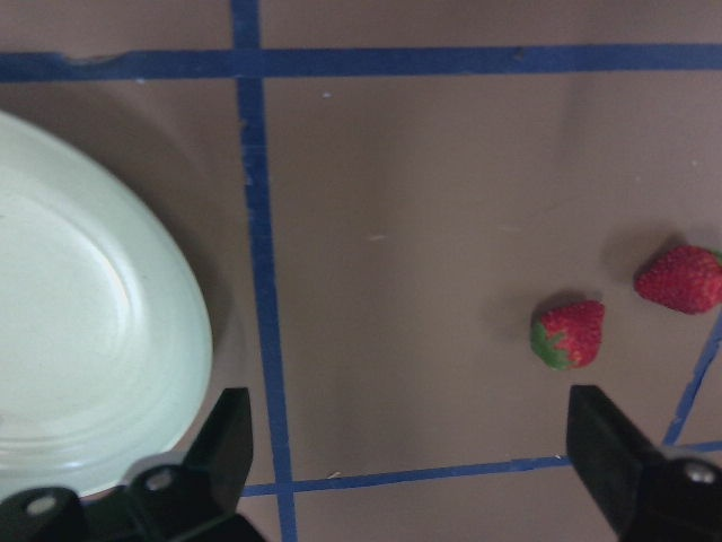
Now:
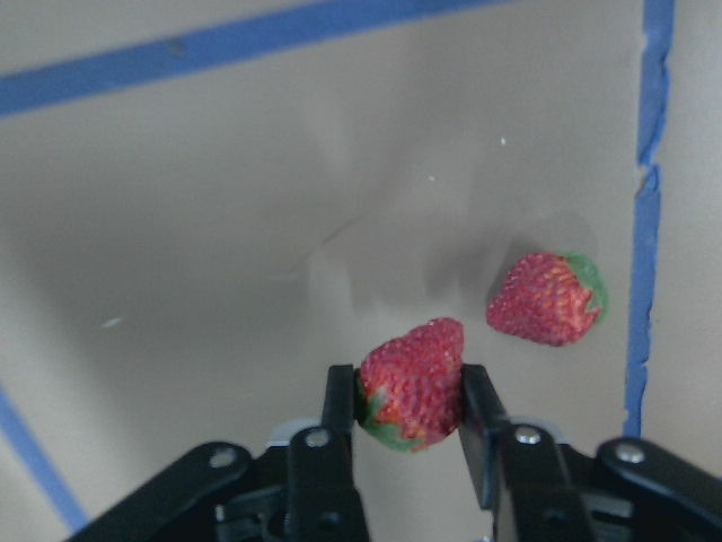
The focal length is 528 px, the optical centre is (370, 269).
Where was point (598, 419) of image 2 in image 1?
[672, 376]
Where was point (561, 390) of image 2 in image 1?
[657, 349]
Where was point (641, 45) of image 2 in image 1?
out of view
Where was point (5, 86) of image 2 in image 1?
[394, 54]
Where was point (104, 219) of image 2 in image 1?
[414, 161]
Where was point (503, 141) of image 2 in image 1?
[694, 163]
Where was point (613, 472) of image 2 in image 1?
on the gripper
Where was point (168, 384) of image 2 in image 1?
[401, 290]
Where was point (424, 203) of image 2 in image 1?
[626, 195]
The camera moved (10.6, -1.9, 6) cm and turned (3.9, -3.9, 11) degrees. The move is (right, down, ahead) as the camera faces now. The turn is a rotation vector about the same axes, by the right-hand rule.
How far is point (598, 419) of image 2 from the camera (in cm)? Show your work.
Same point in image 1: (672, 376)
Lens distortion: small
Corrected for the turn = (672, 376) rotated by (-3.9, 3.9, -11) degrees = (745, 352)
Shift in x = 745 - 598 = 147 px
Pixels from centre = 745 - 370 = 375 px
Depth = (focal length × move right - pixels from centre × move ahead) / shift = (528 × 10.6 - 375 × 6) / 147 = (5596.8 - 2250) / 147 = 3346.8 / 147 = 22.8 cm
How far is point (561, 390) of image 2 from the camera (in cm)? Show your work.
Same point in image 1: (657, 349)
Lens distortion: small
Corrected for the turn = (657, 349) rotated by (-3.9, 3.9, -11) degrees = (723, 327)
Shift in x = 723 - 561 = 162 px
Pixels from centre = 723 - 370 = 353 px
Depth = (focal length × move right - pixels from centre × move ahead) / shift = (528 × 10.6 - 353 × 6) / 162 = (5596.8 - 2118) / 162 = 3478.8 / 162 = 21.5 cm
